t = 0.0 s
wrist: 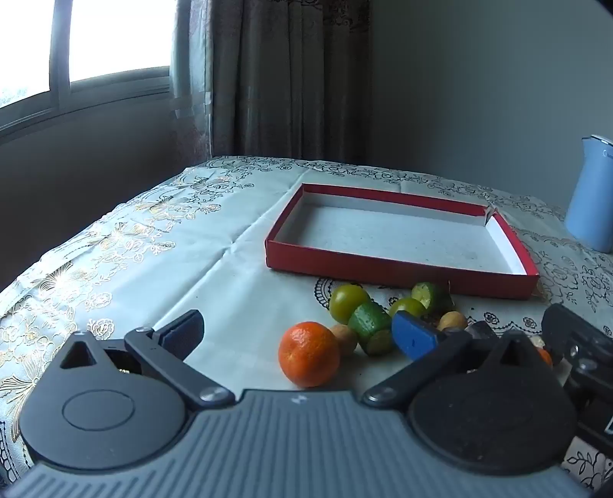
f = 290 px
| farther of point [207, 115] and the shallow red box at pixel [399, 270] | Point [207, 115] |
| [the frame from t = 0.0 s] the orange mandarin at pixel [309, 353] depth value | 6.8 inches |
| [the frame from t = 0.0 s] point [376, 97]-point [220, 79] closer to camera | Point [220, 79] |
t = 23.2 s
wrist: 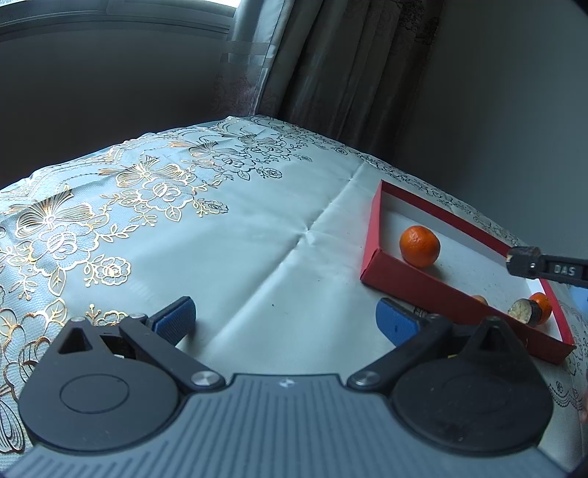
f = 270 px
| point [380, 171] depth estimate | 20.1 inches |
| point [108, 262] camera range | 6.2 inches |
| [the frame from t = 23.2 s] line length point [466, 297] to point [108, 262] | 10.7 inches |
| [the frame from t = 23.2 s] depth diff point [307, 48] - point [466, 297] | 16.8 inches |
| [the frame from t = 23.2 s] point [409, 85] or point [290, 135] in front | Point [290, 135] |
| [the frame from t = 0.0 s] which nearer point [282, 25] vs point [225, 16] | Point [225, 16] |
